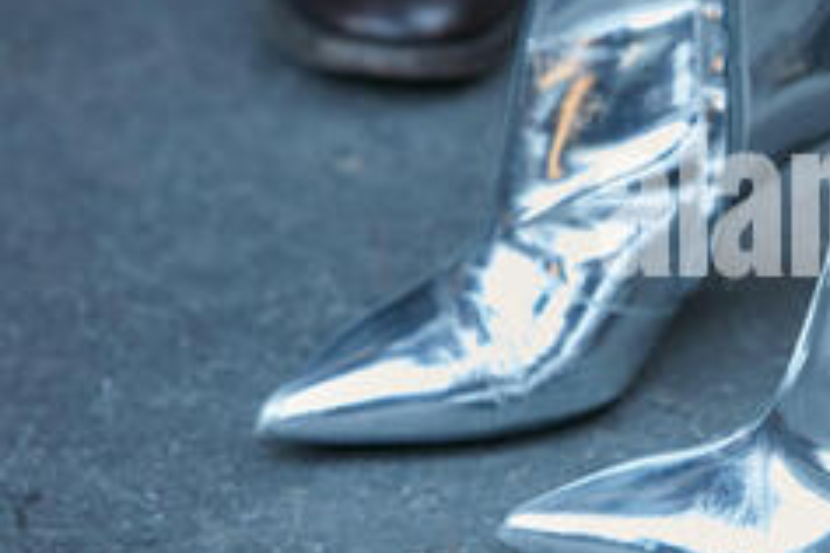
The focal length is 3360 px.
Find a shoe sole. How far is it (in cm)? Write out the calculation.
Pixel: (386, 54)
Opposite edges: (267, 33), (506, 61)
Span in the image = √((506 − 267)² + (61 − 33)²) = 241 px
True span ≈ 10.2 cm
Depth = focal length × true span ÷ span in the image = 3360 × 10.2 ÷ 241 = 142.2 cm
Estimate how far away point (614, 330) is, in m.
1.17
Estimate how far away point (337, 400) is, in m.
1.15
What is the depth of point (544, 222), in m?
1.17
